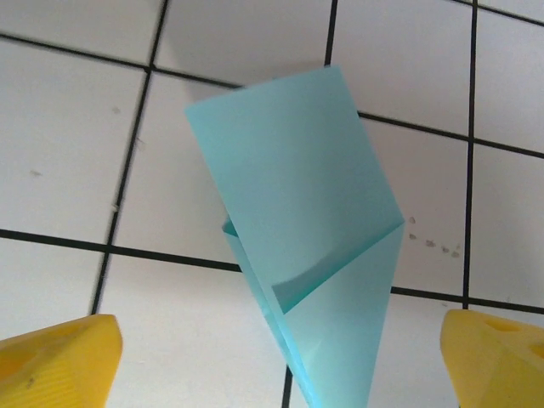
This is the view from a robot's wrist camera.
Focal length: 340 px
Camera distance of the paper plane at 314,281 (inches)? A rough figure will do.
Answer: 6
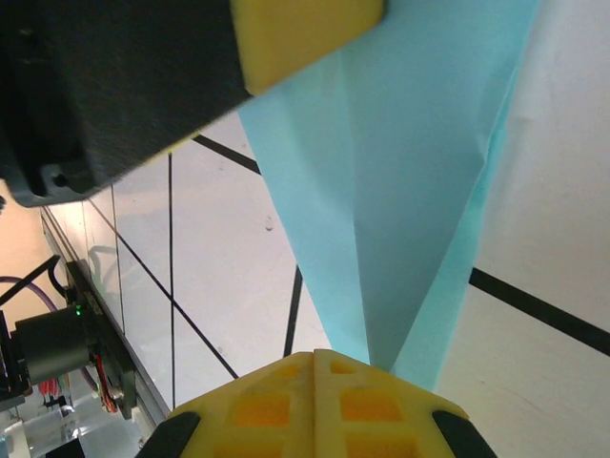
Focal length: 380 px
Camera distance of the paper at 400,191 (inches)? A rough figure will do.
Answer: 3
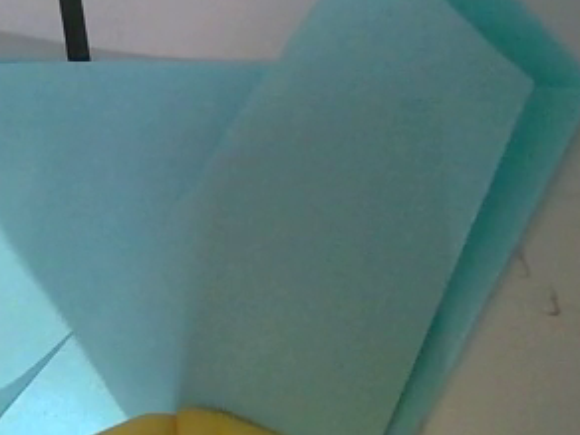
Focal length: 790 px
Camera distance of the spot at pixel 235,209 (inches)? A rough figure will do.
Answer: 3
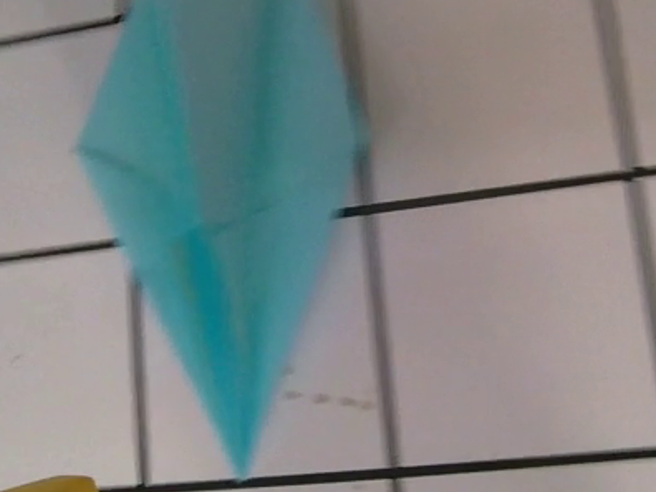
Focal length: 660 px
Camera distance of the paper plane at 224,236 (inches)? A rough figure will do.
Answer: 10
